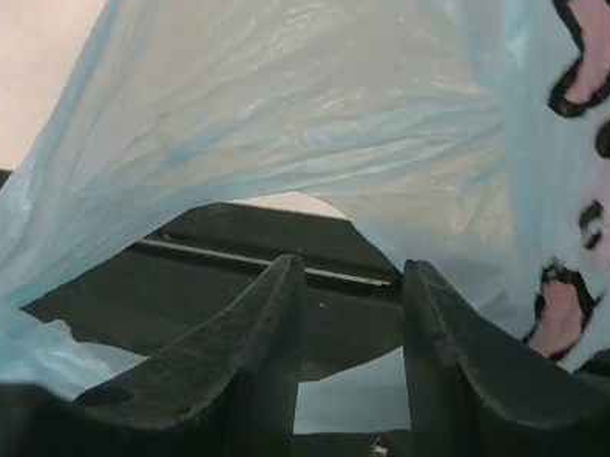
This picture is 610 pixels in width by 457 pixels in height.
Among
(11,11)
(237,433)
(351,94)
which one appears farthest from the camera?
(11,11)

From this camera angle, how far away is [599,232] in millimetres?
229

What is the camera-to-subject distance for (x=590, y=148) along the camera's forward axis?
0.23 meters

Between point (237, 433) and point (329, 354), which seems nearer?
point (237, 433)

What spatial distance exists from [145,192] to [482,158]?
18.6cm

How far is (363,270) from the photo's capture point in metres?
0.30

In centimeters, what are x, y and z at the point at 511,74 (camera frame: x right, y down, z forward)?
(7.6, -5.7, 23.9)

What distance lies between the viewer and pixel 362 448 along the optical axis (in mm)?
326

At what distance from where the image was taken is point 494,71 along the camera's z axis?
243mm

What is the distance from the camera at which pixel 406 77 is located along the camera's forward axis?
0.875ft

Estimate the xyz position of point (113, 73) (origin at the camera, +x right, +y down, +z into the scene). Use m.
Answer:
(-0.098, -0.081, 0.352)

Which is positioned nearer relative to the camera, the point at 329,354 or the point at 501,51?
the point at 501,51

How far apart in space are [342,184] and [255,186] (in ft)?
0.15

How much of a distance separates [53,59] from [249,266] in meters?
0.16

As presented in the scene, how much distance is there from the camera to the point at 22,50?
388 mm

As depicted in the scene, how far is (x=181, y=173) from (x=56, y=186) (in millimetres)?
84

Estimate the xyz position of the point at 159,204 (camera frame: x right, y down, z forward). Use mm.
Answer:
(-75, -13, 360)

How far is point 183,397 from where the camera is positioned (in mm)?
73

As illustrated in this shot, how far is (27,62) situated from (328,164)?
0.20 metres

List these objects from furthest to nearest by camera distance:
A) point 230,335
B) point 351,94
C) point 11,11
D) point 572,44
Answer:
point 11,11 > point 351,94 > point 572,44 > point 230,335

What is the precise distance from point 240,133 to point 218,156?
19mm

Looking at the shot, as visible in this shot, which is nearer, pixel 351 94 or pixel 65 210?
pixel 351 94

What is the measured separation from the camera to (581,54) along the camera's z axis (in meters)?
0.22
